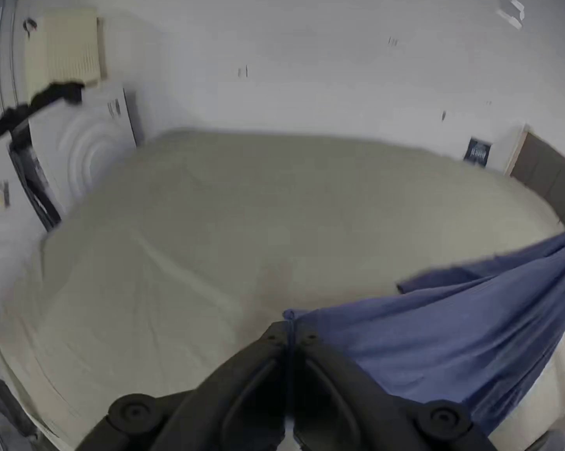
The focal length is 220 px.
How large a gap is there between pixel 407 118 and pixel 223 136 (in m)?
0.86

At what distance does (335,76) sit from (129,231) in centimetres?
95.4

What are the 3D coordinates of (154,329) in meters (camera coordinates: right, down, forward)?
(-0.198, 0.156, 0.279)

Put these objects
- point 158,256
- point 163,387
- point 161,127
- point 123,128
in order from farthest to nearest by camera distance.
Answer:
point 161,127 → point 123,128 → point 158,256 → point 163,387

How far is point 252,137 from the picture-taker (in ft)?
2.91

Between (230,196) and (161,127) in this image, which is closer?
(230,196)

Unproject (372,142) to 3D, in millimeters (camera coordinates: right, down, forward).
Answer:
(407, -385, 913)

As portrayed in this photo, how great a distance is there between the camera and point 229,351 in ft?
0.86

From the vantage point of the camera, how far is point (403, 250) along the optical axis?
39.7 centimetres

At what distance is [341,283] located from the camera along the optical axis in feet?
1.13

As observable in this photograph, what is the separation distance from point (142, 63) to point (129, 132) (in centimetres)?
37.3

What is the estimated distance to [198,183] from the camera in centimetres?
57.4

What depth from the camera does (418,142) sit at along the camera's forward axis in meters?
0.94

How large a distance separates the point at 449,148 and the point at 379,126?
1.422 ft

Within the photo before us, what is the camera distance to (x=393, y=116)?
34.55 inches

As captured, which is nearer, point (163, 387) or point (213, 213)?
point (163, 387)

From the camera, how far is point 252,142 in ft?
2.72

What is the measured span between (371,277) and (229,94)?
0.98m

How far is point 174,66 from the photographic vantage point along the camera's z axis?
81.4cm

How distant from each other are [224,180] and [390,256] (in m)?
0.45

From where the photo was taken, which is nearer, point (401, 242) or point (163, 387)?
point (163, 387)

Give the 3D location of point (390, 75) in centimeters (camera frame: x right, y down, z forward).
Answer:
(46.9, -67.5, 75.7)

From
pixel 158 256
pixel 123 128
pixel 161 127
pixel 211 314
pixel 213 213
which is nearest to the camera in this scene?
pixel 211 314
